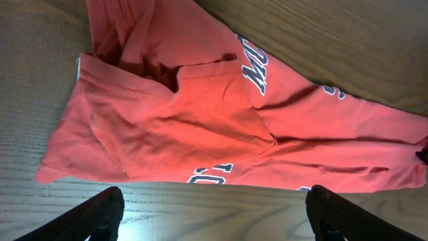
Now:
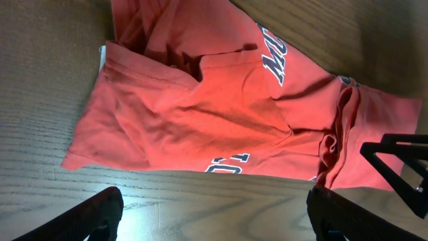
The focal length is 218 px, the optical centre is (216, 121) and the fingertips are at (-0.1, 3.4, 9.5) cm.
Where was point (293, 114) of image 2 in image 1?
[276, 124]
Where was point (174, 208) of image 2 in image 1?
[170, 221]
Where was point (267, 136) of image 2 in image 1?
[250, 145]
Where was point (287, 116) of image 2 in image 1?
[270, 125]
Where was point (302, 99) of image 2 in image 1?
[285, 108]
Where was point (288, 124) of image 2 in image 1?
[271, 133]
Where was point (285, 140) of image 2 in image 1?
[269, 149]
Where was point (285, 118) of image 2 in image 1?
[268, 128]
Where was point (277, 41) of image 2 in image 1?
[257, 51]
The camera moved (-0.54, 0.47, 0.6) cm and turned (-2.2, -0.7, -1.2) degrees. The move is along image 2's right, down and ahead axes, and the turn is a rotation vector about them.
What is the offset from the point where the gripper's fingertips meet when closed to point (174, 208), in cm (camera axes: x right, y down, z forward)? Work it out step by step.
Match in image 1: (170, 221)
Lens distortion: small
Corrected for the turn = (170, 221) rotated by (2.2, 0.7, 1.2) degrees = (172, 210)
Shift in x = 172 - 174 = -2 px, too small to triangulate
Depth ≈ 24.9 cm
Right of the camera = (x - centre x) * depth / focal length = (174 - 216) * 24.9 / 218 = -4.8 cm
Down from the camera = (y - centre y) * depth / focal length = (208 - 121) * 24.9 / 218 = 9.9 cm
Offset = (right, down, depth) - fingertips = (-4.8, 9.9, 24.9) - (-0.1, 3.4, 9.5) = (-4.7, 6.5, 15.4) cm
Between the fingers? no
